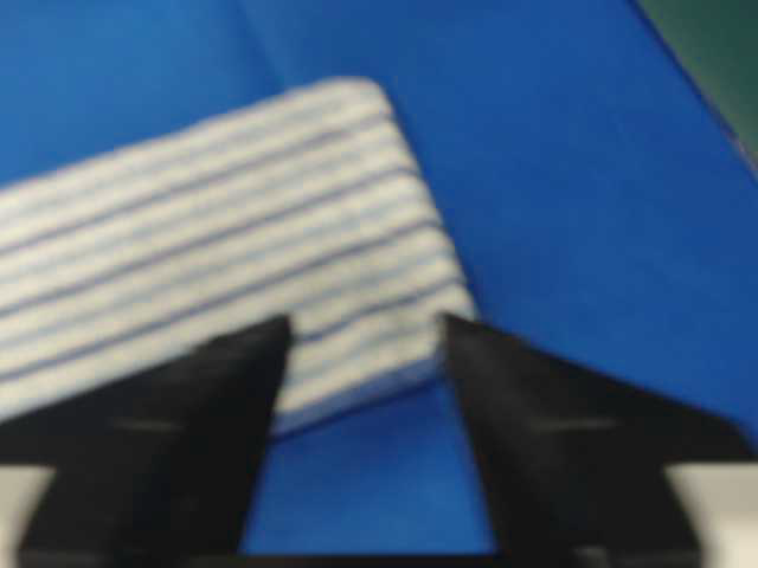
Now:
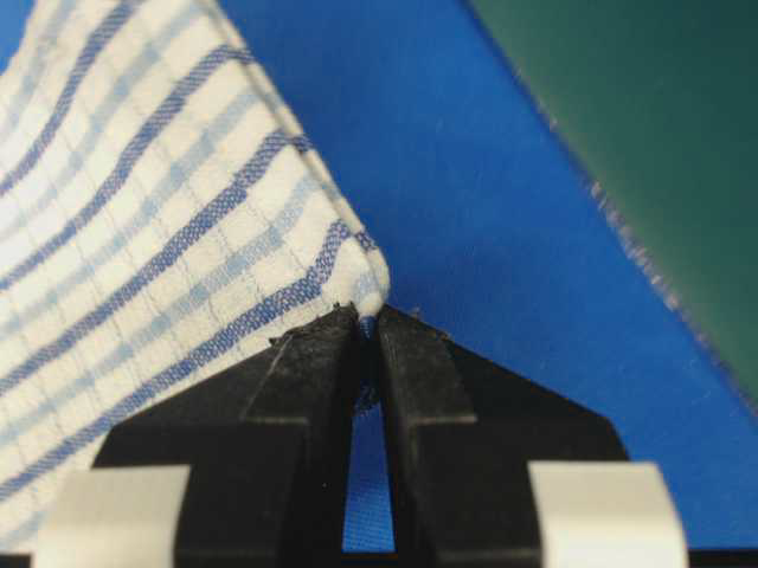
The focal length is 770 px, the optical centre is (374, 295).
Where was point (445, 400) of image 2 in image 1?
on the gripper
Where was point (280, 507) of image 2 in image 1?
on the gripper
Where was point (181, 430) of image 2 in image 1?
on the gripper
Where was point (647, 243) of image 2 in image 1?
out of view
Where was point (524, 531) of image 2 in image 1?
on the gripper
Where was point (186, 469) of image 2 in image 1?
on the gripper
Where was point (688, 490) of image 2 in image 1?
out of view
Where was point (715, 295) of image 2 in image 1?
out of view
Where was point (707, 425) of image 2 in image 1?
out of view
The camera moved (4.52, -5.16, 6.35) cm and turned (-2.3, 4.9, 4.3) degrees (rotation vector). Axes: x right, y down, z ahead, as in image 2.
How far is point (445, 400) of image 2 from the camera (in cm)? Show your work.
Same point in image 1: it moves with the camera, so can't triangulate
Depth ≈ 9.6 cm
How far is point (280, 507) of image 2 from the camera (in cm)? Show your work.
Same point in image 1: it moves with the camera, so can't triangulate
Depth ≈ 7.8 cm
